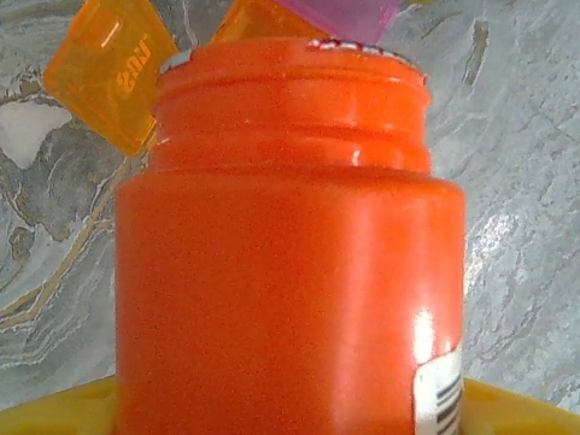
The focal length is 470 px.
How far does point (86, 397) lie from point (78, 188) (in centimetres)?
8.2

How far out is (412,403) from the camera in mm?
55

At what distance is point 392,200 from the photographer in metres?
0.053

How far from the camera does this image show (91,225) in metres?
0.138

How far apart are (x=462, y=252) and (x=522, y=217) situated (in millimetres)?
116

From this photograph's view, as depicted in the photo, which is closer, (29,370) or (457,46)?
(29,370)

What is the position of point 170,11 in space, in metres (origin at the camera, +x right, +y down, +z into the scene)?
(-0.038, -0.065, 0.148)

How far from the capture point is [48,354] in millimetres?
133

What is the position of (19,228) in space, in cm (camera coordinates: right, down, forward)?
(-7.8, 0.3, 13.4)

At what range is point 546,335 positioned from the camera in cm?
16.3

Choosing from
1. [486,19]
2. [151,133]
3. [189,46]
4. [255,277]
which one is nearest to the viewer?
[255,277]

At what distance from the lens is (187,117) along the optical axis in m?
0.060

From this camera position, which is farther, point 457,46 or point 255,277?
point 457,46

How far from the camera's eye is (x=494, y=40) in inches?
6.62

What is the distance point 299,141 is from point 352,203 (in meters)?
0.010

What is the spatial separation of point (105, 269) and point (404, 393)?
108 mm

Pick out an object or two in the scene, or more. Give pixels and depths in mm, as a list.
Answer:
- white barcode label (435, 413): 57 mm
- orange pill bottle (285, 293): 51 mm

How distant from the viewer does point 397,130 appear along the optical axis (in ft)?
0.207
